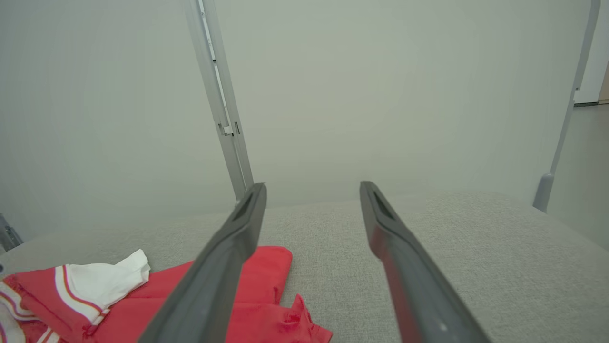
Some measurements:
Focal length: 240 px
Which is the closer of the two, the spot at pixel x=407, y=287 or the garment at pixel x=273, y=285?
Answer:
the spot at pixel x=407, y=287
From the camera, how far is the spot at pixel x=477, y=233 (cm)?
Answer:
33.9 centimeters
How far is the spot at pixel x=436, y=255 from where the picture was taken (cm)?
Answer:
30.5 centimeters
